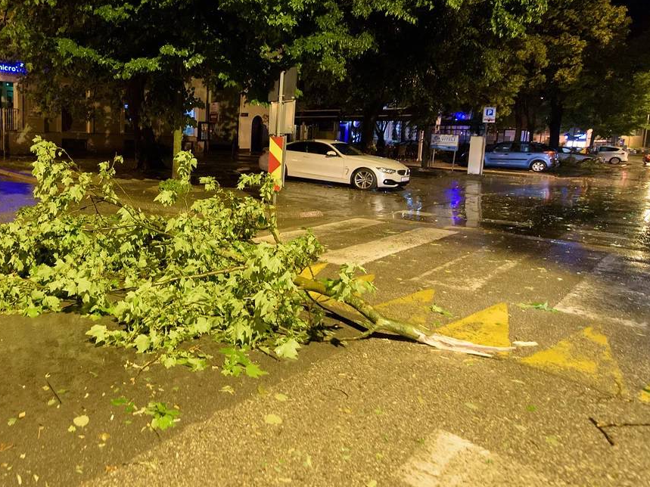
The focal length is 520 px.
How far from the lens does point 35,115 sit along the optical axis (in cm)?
2462

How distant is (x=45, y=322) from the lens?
4498 millimetres

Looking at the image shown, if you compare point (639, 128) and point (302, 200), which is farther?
point (639, 128)

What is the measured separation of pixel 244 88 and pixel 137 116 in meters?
5.38

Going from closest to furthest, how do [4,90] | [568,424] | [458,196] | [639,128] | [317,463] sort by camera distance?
[317,463] < [568,424] < [458,196] < [4,90] < [639,128]

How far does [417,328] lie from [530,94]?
3234cm

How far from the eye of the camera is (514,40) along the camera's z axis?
23.0 m

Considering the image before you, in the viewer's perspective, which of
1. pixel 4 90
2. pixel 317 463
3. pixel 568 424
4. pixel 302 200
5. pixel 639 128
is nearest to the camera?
pixel 317 463

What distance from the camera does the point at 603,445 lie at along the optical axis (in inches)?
122

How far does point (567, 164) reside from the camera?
32196mm

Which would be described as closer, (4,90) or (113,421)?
(113,421)

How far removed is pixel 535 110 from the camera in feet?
156

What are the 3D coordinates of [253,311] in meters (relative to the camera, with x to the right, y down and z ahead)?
(-0.61, 0.57, 4.36)

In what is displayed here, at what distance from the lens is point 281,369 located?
3.83m

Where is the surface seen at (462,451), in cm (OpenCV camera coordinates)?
(75, 113, 295)

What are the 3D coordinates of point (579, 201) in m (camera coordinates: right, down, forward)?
(7.38, -1.25, 15.69)

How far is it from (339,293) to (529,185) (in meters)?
18.2

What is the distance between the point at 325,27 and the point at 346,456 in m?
11.6

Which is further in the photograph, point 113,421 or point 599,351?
point 599,351

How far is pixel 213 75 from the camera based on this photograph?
44.9 feet

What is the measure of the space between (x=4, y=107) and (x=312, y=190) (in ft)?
63.4

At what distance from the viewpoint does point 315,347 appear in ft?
14.0

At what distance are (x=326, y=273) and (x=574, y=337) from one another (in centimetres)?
278
